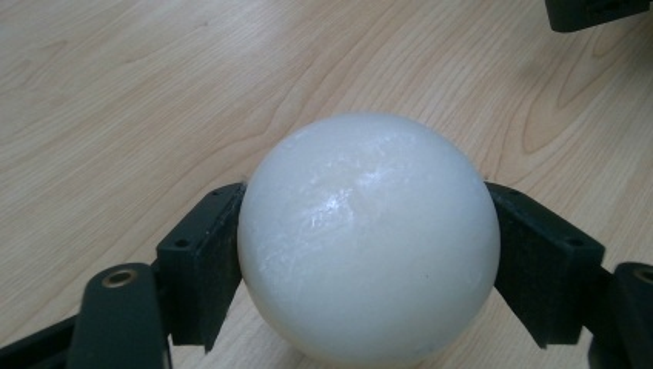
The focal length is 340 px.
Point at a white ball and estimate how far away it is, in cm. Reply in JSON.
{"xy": [368, 228], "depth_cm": 6.8}
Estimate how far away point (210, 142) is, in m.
0.185
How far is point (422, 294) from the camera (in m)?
0.066
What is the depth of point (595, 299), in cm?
6.6
